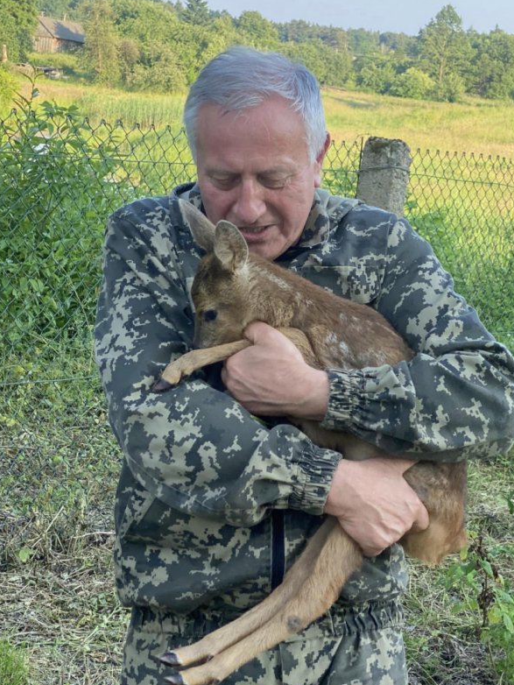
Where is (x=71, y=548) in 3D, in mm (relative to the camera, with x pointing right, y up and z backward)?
(-1310, -1455, -5779)

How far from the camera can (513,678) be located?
14.6 ft

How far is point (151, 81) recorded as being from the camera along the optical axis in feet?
146

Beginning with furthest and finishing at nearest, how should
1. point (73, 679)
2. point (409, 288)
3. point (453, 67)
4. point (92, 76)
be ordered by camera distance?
point (453, 67)
point (92, 76)
point (73, 679)
point (409, 288)

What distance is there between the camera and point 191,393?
235 cm

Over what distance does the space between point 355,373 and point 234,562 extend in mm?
665

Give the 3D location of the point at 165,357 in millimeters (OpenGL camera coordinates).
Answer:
(-276, -46, -2485)

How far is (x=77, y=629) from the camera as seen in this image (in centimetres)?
507

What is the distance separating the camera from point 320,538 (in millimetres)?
2507

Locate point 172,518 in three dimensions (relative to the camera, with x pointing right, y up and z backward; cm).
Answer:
(-25, -52, -243)

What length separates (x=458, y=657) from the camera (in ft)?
16.3

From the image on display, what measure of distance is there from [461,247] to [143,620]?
7429 millimetres

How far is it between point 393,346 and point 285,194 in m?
0.63

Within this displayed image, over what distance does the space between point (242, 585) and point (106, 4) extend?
79.5 meters

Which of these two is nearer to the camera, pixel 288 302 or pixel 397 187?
pixel 288 302

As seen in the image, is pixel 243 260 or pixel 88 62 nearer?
pixel 243 260

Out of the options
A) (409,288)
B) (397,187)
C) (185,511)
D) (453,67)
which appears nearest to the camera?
(185,511)

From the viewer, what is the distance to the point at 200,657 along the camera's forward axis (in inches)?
94.2

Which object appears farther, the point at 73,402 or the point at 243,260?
the point at 73,402

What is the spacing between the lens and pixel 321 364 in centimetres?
291

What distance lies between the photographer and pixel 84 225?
663 cm

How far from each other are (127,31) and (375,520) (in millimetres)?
67553

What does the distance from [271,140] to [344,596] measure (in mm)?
1435
